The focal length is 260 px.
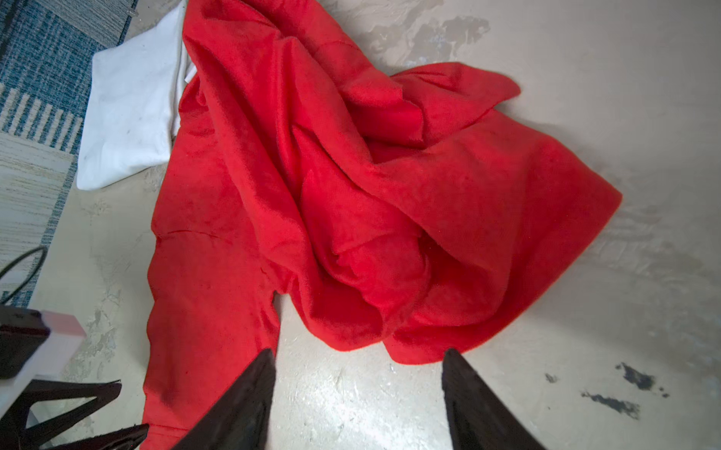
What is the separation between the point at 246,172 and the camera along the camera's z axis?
188 mm

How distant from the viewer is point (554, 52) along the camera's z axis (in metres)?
0.182

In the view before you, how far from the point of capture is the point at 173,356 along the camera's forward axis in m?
0.268

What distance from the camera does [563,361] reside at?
5.92 inches

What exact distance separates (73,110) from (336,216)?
646 mm

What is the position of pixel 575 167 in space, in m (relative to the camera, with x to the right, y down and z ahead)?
(0.127, -0.032, 0.152)

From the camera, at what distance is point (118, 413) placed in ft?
0.960

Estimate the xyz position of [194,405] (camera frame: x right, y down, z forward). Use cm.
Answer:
(-16.1, 16.3, 24.8)

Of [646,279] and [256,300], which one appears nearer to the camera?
[646,279]

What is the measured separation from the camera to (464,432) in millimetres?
80

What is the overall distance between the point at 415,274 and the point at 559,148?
0.111 metres

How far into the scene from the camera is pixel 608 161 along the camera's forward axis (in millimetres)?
159

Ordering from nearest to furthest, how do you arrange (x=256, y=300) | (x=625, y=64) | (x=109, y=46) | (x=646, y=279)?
1. (x=646, y=279)
2. (x=625, y=64)
3. (x=256, y=300)
4. (x=109, y=46)

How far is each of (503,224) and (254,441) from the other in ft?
0.503

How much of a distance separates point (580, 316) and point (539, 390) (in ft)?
0.156

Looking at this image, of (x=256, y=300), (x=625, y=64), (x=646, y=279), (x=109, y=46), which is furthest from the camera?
(x=109, y=46)

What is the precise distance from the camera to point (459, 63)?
0.656 ft

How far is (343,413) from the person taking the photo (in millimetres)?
194

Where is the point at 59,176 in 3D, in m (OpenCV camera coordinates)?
(-0.576, -0.088, 0.486)

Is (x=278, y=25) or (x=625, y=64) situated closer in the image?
(x=625, y=64)

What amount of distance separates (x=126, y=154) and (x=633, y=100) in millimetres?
517

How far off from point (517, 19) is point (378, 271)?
208 millimetres

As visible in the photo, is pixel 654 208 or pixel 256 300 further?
pixel 256 300
